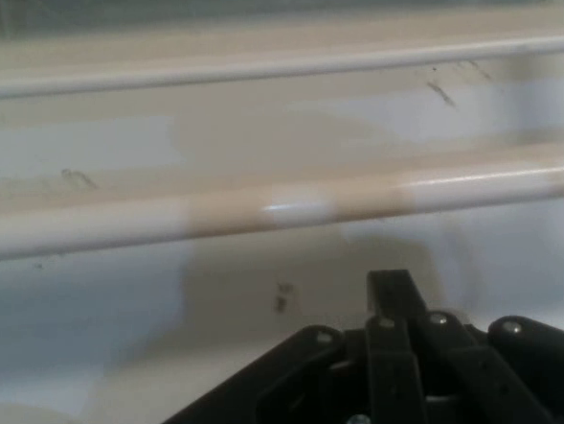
[INFO] the point at [279, 356] distance to camera (metres): 0.125
[INFO] the point at [320, 342] range from camera (metres): 0.130
[INFO] deeper object, the point at [180, 276] vs the point at [110, 239]: point at [180, 276]
[INFO] the point at [120, 182] depth value (metres): 0.322
[INFO] viewer distance to the point at [20, 177] (metres): 0.323
[INFO] the point at [458, 233] distance to camera (metres): 0.306
